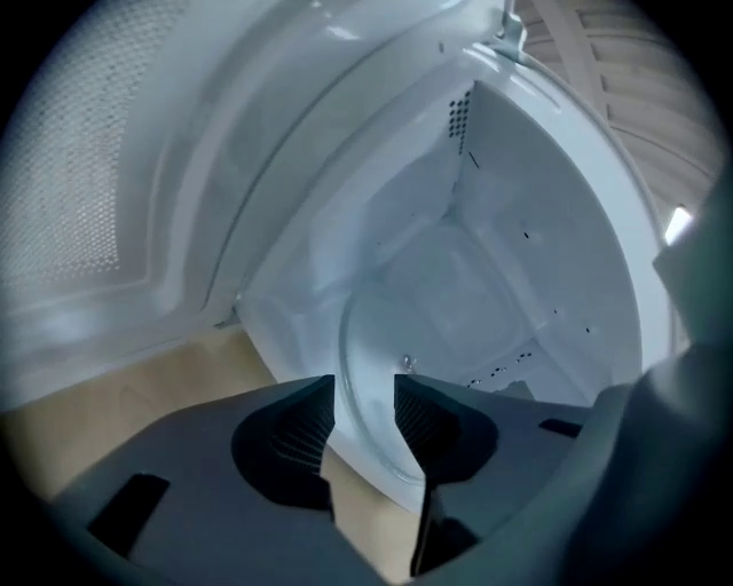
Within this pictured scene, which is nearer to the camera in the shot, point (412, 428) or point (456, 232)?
point (412, 428)

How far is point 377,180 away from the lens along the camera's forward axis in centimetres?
7.6

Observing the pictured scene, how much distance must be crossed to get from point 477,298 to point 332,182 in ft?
0.909

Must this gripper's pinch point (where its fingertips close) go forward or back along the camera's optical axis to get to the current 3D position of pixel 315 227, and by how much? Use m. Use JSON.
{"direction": "back", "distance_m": 0.026}

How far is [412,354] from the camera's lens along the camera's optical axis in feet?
0.772

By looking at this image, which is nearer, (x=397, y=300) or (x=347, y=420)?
(x=347, y=420)

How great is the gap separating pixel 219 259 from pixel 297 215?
0.042 meters

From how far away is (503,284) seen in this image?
0.781ft

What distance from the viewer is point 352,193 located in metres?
0.077

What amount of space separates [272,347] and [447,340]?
0.822 feet

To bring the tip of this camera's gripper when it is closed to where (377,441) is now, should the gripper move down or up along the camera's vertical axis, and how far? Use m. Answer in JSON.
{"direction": "down", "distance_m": 0.071}

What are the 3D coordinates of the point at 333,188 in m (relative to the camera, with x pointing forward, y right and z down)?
(0.069, -0.014, -0.046)

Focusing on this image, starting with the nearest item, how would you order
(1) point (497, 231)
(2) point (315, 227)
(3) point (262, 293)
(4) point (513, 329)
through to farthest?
(2) point (315, 227) < (3) point (262, 293) < (1) point (497, 231) < (4) point (513, 329)

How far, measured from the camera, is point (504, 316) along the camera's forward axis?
244 mm

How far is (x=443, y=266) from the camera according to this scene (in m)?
0.269

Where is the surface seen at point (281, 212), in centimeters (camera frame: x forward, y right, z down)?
(6.7, -3.7, -3.5)

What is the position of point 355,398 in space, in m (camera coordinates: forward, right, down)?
(0.133, -0.009, 0.090)

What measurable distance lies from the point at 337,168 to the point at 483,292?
0.283m

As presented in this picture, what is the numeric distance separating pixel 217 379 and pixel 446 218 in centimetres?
34.4

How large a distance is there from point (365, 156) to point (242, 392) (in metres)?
0.170

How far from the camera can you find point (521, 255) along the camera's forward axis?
187 millimetres

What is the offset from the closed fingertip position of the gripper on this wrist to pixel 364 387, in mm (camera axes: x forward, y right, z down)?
(40, -10, 36)

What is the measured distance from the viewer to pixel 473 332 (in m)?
0.255

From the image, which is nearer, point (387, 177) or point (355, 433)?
point (387, 177)

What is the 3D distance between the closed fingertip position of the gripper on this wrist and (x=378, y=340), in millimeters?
100

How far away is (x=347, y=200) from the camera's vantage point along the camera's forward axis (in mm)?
79

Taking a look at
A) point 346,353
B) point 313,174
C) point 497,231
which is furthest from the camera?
point 497,231
